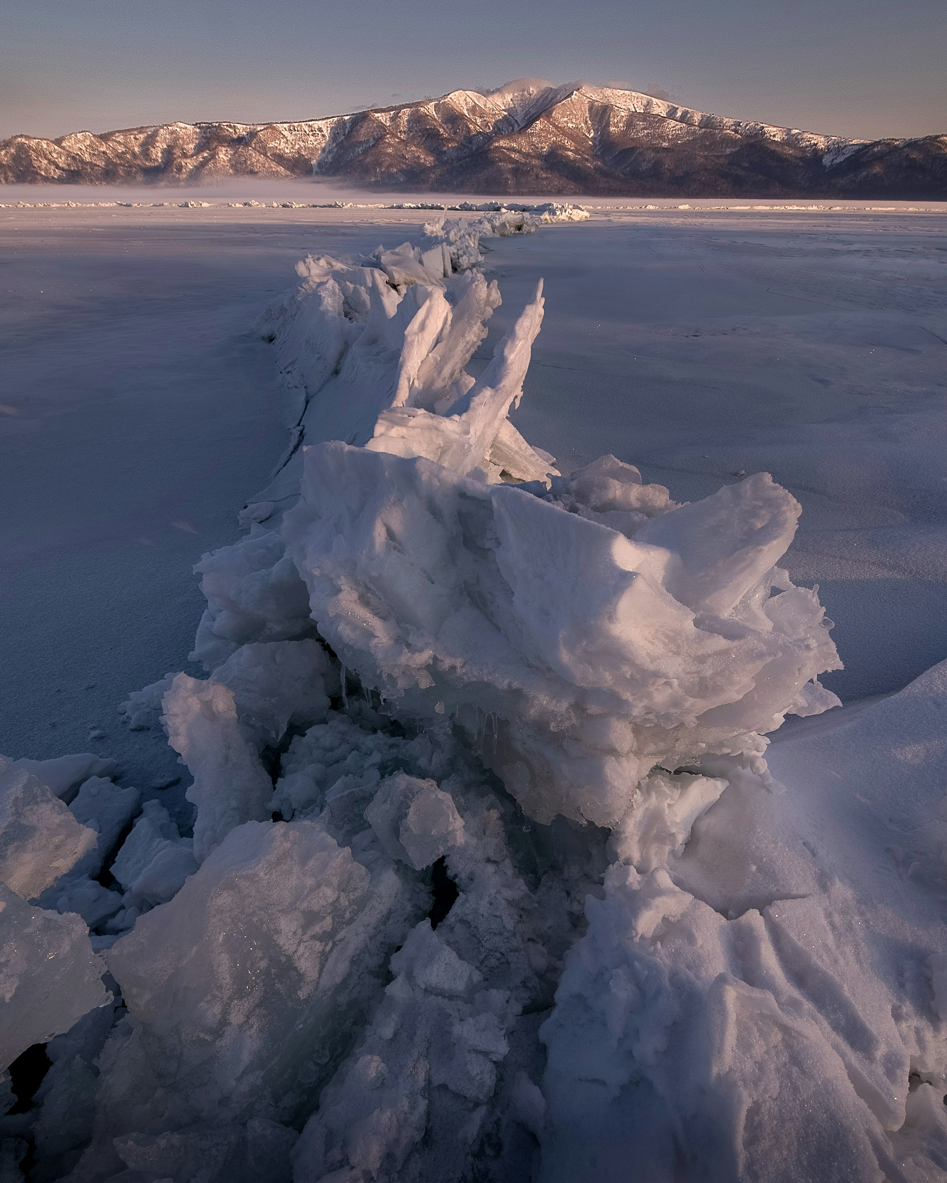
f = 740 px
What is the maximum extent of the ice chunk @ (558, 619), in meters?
1.20

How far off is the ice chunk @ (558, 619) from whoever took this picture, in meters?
1.47

